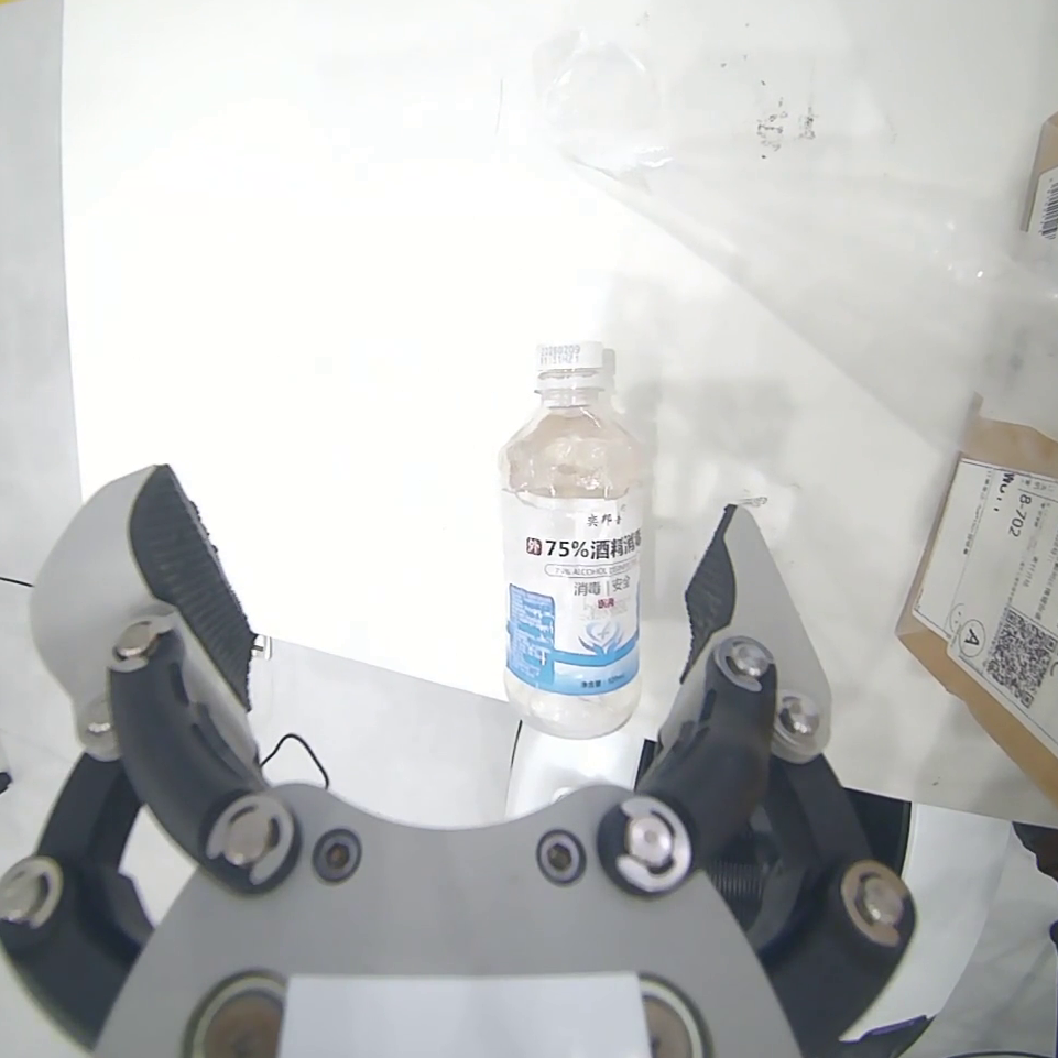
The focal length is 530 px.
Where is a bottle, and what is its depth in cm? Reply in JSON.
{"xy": [574, 469], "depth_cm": 21.8}
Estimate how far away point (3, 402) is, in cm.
120.4
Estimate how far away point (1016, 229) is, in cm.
19.9
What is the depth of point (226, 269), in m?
0.303
